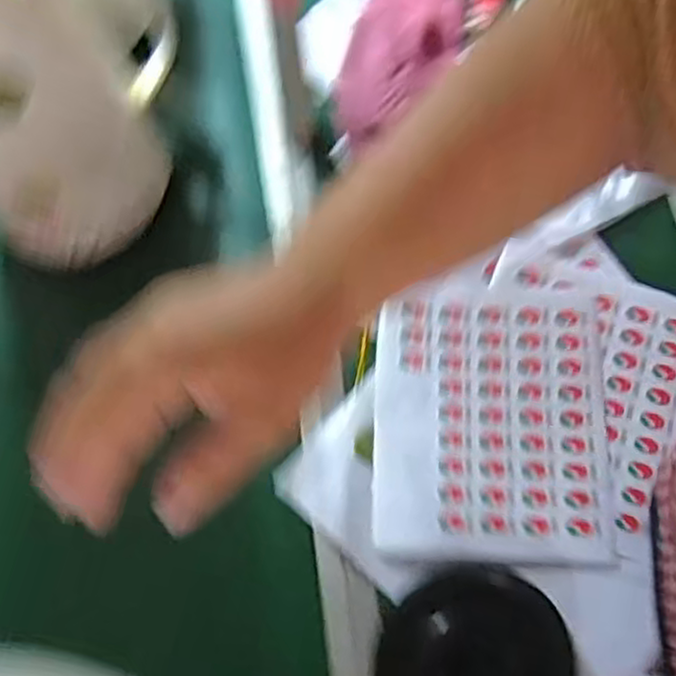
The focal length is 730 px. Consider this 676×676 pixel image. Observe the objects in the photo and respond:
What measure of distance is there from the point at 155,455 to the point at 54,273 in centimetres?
40.8

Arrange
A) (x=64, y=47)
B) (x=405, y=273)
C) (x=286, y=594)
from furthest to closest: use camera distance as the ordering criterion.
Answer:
(x=286, y=594), (x=64, y=47), (x=405, y=273)

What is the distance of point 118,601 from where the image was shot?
0.553m

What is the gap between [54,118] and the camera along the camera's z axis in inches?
21.06

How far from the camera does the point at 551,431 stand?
0.585 m

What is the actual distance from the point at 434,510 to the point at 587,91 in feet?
1.124

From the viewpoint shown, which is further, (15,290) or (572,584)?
(15,290)

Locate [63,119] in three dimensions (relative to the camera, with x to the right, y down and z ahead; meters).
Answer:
(-0.194, -0.154, 0.540)

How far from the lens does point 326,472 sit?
579mm

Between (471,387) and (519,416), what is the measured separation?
0.045m

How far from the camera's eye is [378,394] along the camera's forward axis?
59.5cm

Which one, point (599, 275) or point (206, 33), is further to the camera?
point (206, 33)

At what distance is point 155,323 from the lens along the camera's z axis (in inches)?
11.38

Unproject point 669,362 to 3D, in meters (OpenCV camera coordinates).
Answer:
(0.280, 0.021, 0.605)

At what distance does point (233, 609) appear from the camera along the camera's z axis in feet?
1.879

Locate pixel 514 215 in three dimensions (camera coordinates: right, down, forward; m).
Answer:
(0.080, -0.055, 0.332)

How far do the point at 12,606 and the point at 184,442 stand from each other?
0.366 meters

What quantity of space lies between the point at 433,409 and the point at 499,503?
9.1 cm

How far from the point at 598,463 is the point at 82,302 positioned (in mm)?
452

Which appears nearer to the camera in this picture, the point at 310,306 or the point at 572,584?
the point at 310,306

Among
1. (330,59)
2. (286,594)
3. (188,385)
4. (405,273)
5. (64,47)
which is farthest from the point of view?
(330,59)

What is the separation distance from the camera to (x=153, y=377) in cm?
27.6

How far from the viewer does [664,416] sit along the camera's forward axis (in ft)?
1.920
